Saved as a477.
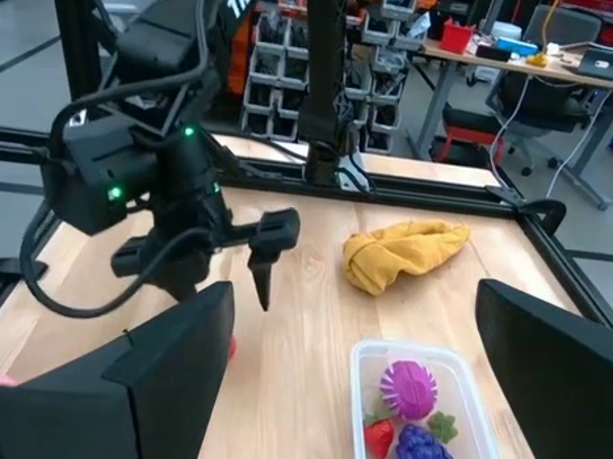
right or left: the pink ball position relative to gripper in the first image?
right

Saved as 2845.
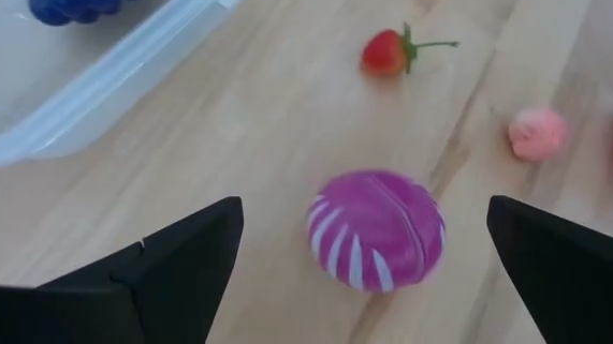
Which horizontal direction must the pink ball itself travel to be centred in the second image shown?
left

